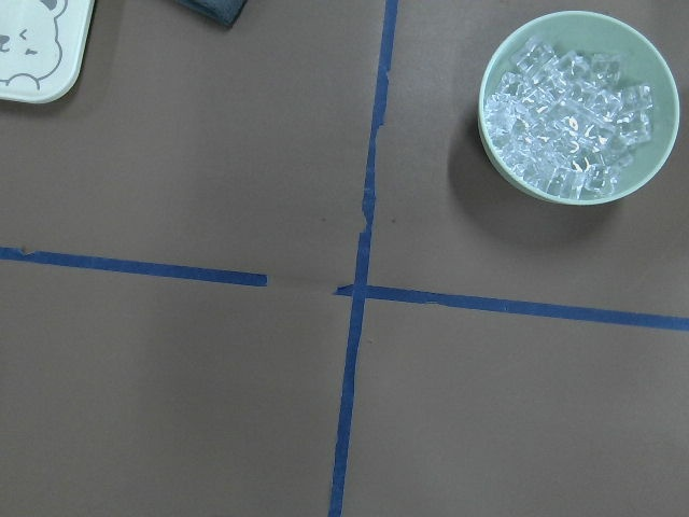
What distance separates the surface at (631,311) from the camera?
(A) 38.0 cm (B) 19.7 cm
A
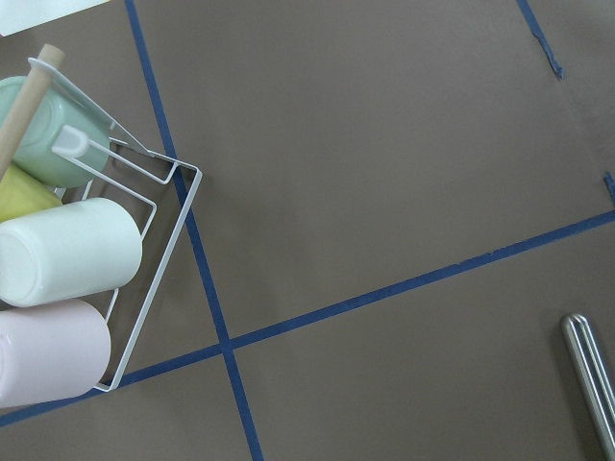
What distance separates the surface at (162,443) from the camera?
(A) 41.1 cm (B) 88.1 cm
A
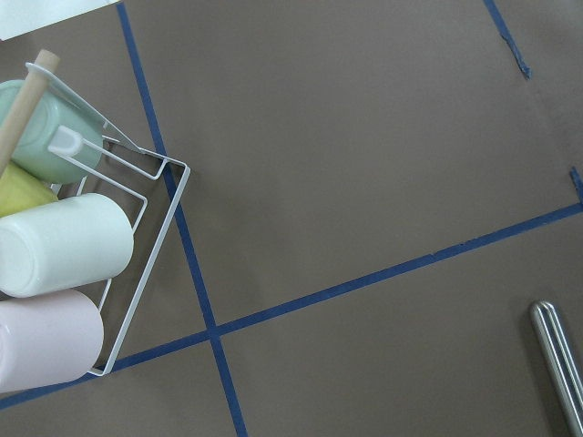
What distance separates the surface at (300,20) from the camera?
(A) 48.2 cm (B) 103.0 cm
A
